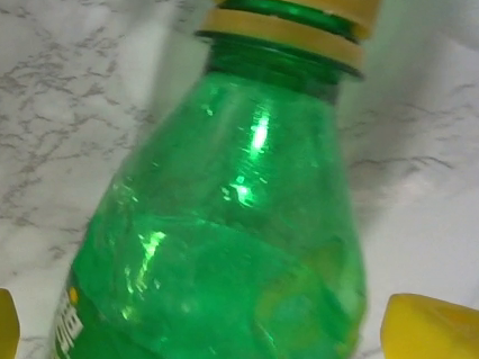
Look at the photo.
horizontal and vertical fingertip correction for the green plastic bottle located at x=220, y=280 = Right: 0.3 centimeters / up: 2.8 centimeters.
